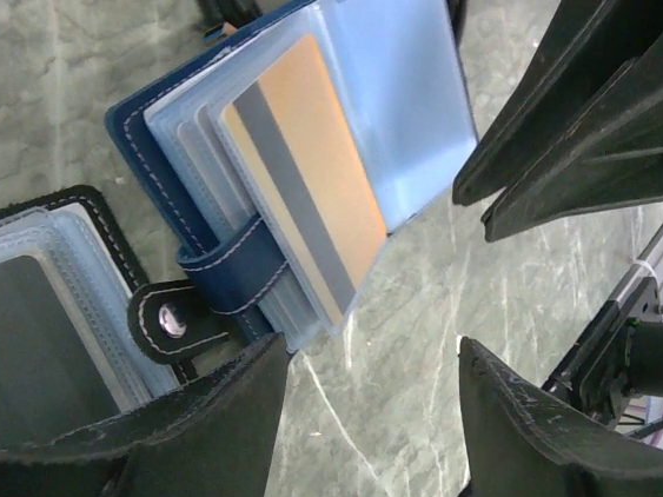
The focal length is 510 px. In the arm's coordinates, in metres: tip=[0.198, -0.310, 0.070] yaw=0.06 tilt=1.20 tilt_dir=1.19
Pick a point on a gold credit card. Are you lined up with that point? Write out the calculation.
Gold credit card: at (285, 118)
Going straight down, the gripper lands at: (299, 344)
Offset right in the picture ≈ -0.021 m
Offset up in the picture ≈ 0.068 m
Picture right, in the arm's axes = (cos(yaw), sin(yaw)) = (cos(0.06), sin(0.06)) = (0.998, 0.060)
Picture up, in the arm's axes = (-sin(yaw), cos(yaw)) = (-0.060, 0.998)
Move = offset right × picture right + offset up × picture up = -0.021 × (0.998, 0.060) + 0.068 × (-0.060, 0.998) = (-0.025, 0.067) m
New position = tip + move = (0.198, -0.310) + (-0.025, 0.067) = (0.173, -0.243) m
Distance to move = √((-0.025)² + 0.067²) = 0.072 m
Lined up (within 0.02 m)? 0.072 ≥ 0.02, so no
